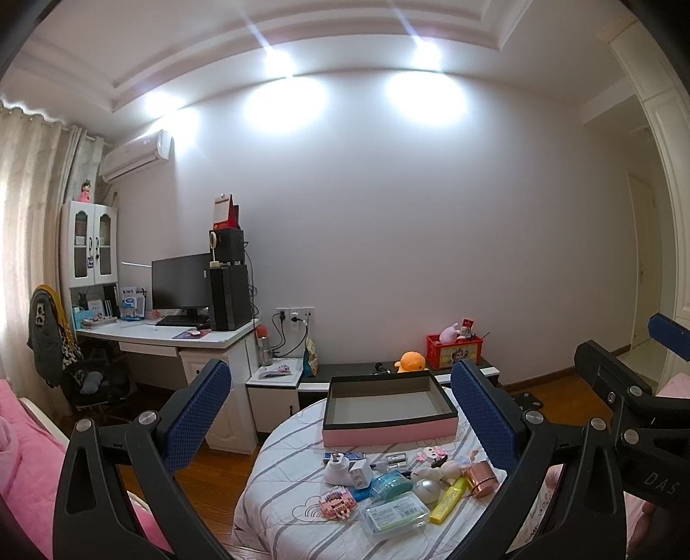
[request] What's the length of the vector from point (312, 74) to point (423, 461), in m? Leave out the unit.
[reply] 2.27
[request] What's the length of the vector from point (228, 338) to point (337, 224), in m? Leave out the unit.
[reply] 0.93
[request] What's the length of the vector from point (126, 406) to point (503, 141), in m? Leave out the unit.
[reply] 3.67
